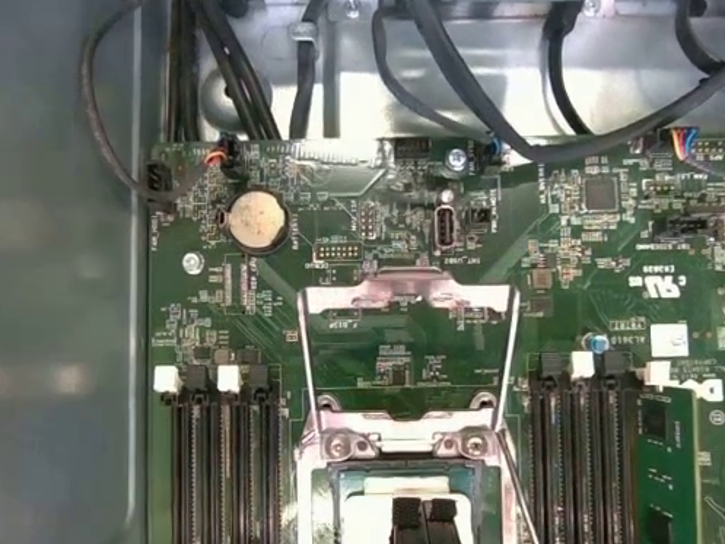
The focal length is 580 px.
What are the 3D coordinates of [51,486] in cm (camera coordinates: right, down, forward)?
(-8.1, 5.6, 15.1)

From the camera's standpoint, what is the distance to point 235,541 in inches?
7.71

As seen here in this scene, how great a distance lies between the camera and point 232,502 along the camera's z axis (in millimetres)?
197

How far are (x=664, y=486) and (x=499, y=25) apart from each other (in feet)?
0.582

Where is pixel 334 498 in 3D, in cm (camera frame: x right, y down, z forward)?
(-0.9, 7.7, 19.3)

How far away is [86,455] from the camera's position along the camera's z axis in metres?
0.169

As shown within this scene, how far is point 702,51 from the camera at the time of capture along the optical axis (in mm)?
196

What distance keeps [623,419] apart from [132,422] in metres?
0.167

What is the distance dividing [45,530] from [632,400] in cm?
17.8

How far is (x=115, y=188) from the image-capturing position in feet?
0.635

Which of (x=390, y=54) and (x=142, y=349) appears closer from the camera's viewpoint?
(x=142, y=349)

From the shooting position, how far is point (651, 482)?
0.586 feet

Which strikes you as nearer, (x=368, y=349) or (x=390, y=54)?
(x=368, y=349)

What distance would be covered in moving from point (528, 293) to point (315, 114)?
0.106 meters

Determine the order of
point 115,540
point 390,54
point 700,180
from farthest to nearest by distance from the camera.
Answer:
point 390,54 → point 700,180 → point 115,540

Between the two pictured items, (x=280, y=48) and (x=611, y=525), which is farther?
(x=280, y=48)

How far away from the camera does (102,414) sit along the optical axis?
17.9 cm

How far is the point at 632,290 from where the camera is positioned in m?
0.201

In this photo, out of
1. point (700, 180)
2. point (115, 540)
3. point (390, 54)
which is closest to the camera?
point (115, 540)

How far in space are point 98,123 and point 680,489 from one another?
20.4 centimetres

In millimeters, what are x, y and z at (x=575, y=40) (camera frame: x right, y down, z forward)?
(83, -91, 225)

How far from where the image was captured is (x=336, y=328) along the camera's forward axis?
0.669 ft

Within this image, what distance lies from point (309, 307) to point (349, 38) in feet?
0.355
